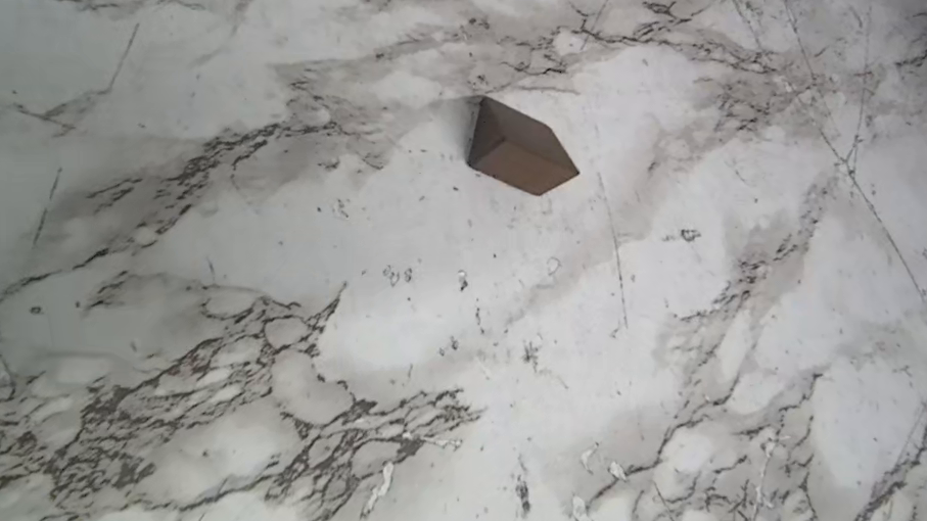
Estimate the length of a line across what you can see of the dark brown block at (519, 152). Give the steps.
Real span ≈ 3.6 cm
Edge pixels: (473, 129), (572, 178)
Apparent span = √((572 - 473)² + (178 - 129)²) = 110 px
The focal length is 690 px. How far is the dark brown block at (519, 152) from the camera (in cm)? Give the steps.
Distance = focal length · real span / apparent span = 690 · 3.6 / 110 = 22.6 cm
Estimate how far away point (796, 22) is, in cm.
32.1
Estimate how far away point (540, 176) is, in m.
0.233
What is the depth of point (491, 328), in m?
0.229
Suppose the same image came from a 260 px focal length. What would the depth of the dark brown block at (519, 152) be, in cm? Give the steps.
Distance = focal length · real span / apparent span = 260 · 3.6 / 110 = 8.5 cm
